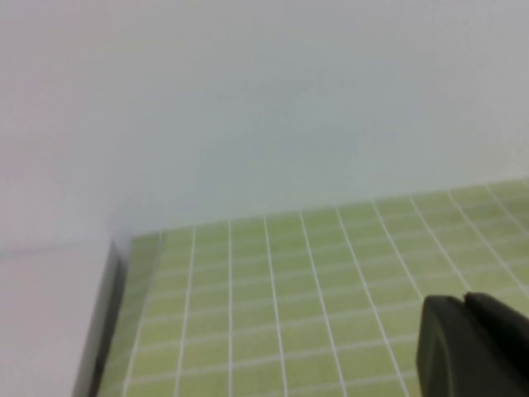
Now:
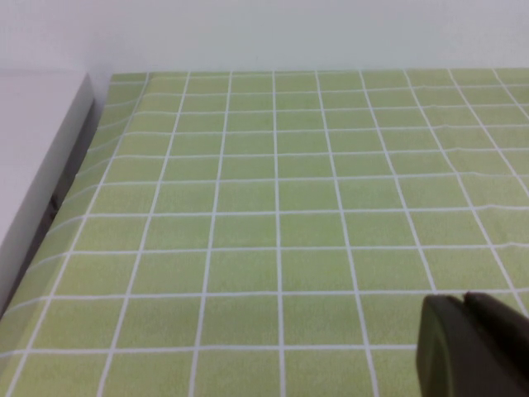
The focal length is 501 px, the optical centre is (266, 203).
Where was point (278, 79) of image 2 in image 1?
[269, 221]
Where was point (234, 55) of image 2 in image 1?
[230, 207]
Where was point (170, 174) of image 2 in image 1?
[190, 330]
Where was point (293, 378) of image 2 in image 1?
out of view
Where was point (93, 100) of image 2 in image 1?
[117, 258]
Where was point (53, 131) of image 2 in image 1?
[90, 301]
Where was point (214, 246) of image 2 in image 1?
out of view
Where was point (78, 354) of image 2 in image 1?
out of view
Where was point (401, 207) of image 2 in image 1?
[381, 338]
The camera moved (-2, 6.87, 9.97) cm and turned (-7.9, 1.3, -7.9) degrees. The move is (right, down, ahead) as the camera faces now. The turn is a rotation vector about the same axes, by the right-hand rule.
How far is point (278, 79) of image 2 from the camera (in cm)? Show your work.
In image 1: (269, 221)
Lens distortion: small
Without the rotation = (269, 221) rotated by (7.9, -1.3, 7.9) degrees = (260, 151)
Disparity in y = 151 − 79 = 72 px
Pixels from centre = 151 − 203 = -52 px
Depth = (focal length × move down − pixels from centre × move ahead) ÷ disparity = (501 × 6.87 − (-52) × 9.97) ÷ 72 = (3441.87 − (-518.44)) ÷ 72 = 3960.31 ÷ 72 = 55.0 cm
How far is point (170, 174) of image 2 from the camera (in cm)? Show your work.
In image 1: (190, 330)
Lens distortion: small
Without the rotation = (190, 330) rotated by (7.9, -1.3, 7.9) degrees = (169, 247)
Disparity in y = 247 − 174 = 73 px
Pixels from centre = 247 − 203 = 44 px
Depth = (focal length × move down − pixels from centre × move ahead) ÷ disparity = (501 × 6.87 − 44 × 9.97) ÷ 73 = (3441.87 − 438.68) ÷ 73 = 3003.19 ÷ 73 = 41.1 cm
